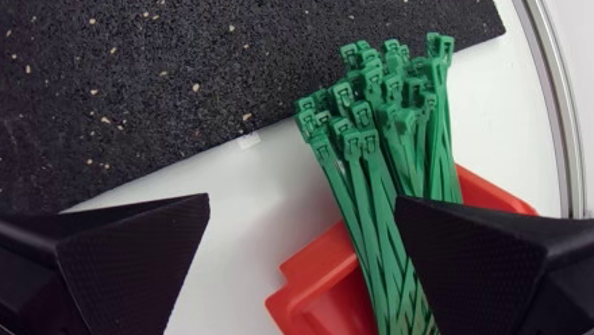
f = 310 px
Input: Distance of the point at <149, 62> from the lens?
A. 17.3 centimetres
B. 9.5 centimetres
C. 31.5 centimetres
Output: A
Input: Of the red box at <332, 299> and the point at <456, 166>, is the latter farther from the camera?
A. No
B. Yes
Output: A
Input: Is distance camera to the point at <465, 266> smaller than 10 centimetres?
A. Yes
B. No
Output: A
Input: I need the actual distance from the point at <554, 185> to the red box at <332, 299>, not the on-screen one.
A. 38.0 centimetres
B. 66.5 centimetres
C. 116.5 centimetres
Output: A
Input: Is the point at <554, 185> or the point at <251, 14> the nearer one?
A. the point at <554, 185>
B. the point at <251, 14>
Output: B
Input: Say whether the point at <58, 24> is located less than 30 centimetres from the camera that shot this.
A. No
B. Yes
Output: B
